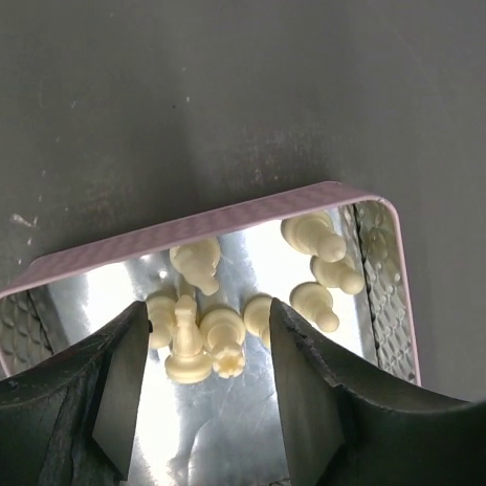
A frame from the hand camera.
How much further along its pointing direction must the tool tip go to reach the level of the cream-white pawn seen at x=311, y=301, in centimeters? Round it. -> ~3 cm
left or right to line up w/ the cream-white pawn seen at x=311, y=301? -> Right
